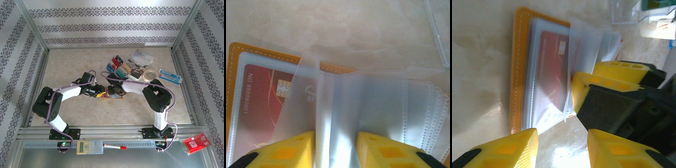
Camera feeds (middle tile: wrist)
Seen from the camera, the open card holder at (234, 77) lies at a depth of 9.3 centimeters.
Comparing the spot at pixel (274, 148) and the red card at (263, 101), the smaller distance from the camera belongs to the spot at pixel (274, 148).
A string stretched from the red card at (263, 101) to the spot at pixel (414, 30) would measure 10.4 centimeters.
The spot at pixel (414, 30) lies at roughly 8.2 centimeters from the camera.
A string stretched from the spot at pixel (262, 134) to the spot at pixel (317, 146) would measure 4.0 centimeters.
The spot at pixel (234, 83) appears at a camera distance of 9.4 centimeters.
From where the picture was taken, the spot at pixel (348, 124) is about 8.4 centimeters away.
